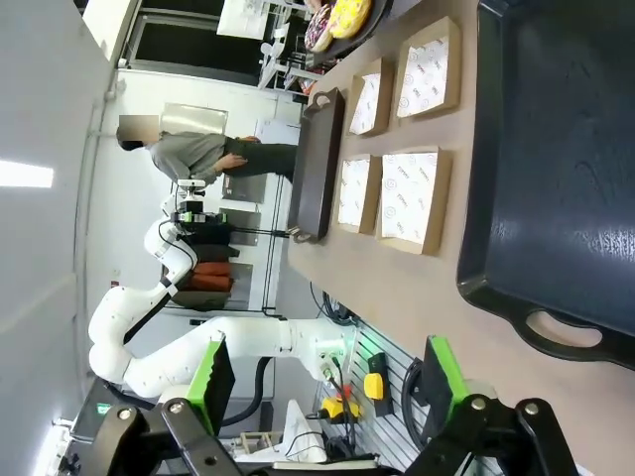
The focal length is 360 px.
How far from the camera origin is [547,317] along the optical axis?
28.7 cm

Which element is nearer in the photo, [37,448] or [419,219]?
[419,219]

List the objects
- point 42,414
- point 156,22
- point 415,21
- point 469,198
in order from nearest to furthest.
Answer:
point 469,198 < point 415,21 < point 42,414 < point 156,22

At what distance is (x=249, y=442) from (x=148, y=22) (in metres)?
5.044

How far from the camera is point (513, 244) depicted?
0.339 meters

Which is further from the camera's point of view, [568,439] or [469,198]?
[469,198]

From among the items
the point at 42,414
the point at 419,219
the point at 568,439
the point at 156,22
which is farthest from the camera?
the point at 156,22

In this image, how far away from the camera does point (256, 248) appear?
14.424ft

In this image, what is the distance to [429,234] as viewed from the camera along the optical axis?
464 mm

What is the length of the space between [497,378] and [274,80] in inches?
154.61

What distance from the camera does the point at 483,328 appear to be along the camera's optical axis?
37.4 centimetres

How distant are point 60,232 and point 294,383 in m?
2.929

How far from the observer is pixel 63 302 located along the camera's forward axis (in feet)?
9.876

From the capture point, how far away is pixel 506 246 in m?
0.348

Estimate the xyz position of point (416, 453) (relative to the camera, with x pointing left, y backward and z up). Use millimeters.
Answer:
(-205, -650, -433)

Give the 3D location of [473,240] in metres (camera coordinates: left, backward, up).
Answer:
(-0.174, -0.378, 0.007)

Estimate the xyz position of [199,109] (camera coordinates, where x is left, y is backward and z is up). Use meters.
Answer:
(1.420, -3.946, 1.649)

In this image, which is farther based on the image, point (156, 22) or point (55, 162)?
point (156, 22)

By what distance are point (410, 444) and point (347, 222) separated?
19.31 inches

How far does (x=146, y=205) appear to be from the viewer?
3.866 metres

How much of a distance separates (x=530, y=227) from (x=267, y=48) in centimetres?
305.1

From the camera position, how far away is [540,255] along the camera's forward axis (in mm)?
305

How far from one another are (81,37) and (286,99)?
257.9cm
